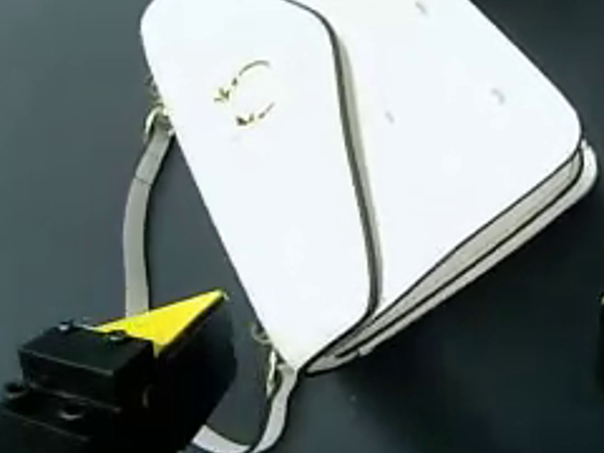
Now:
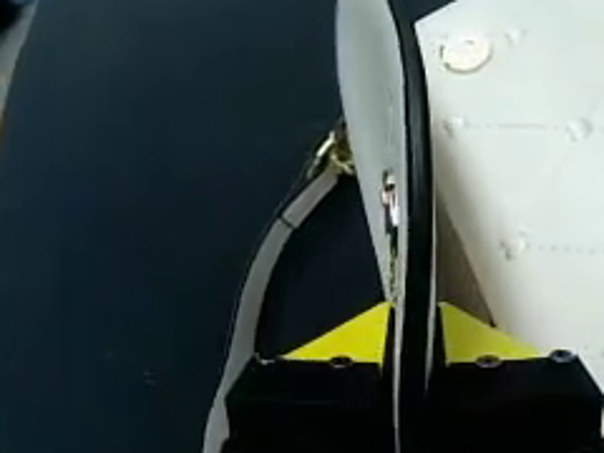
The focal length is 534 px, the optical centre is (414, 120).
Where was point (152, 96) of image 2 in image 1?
[49, 108]
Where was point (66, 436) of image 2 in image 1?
hidden
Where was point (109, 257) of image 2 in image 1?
[43, 240]
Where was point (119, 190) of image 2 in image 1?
[40, 187]
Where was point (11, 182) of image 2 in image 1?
out of view
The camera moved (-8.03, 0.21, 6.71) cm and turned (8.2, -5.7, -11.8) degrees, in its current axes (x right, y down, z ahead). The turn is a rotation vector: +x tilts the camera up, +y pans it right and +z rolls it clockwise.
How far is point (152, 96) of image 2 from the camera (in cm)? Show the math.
In image 1: (49, 108)
Lens distortion: too large to triangulate
Estimated depth ≈ 30.1 cm
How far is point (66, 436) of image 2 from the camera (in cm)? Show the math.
In image 1: hidden, so can't triangulate
Estimated depth ≈ 20.0 cm
